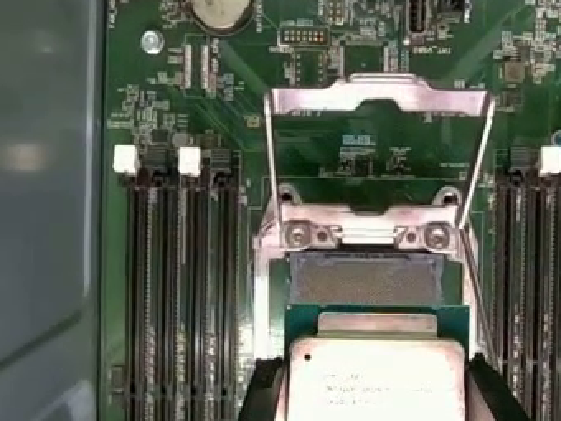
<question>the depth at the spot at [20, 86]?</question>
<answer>Estimated at 172 millimetres.</answer>
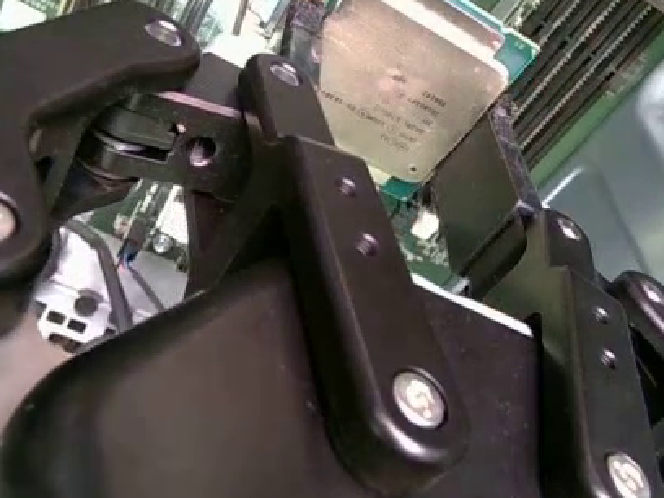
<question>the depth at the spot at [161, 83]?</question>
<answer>Estimated at 100 millimetres.</answer>
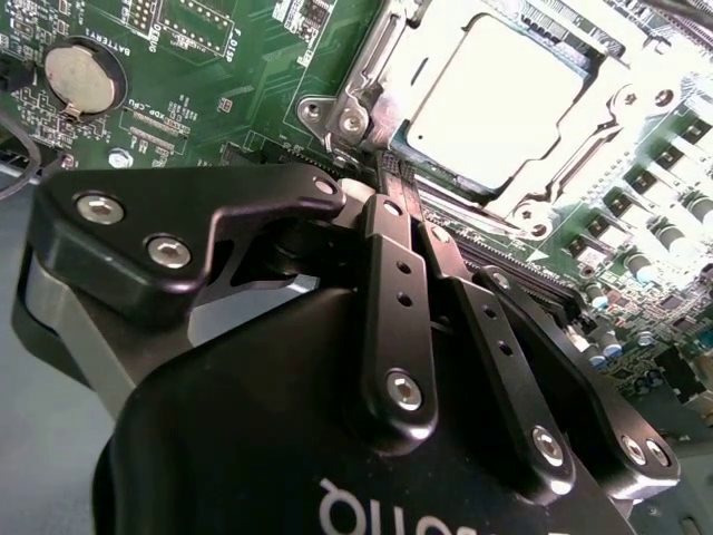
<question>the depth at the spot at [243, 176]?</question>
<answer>Estimated at 103 millimetres.</answer>
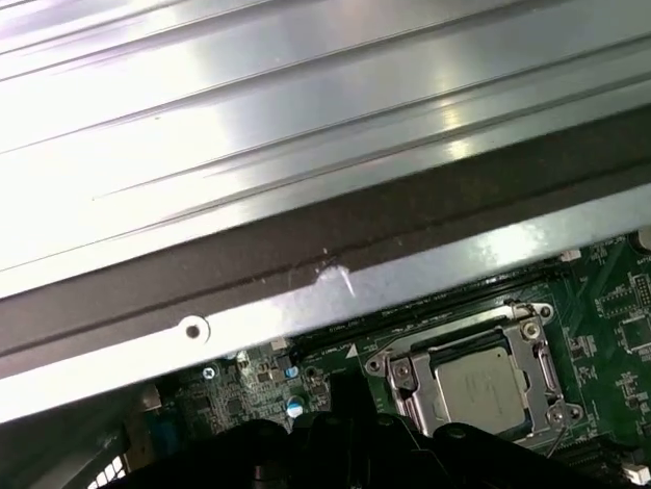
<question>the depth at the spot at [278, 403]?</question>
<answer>Estimated at 211 millimetres.</answer>
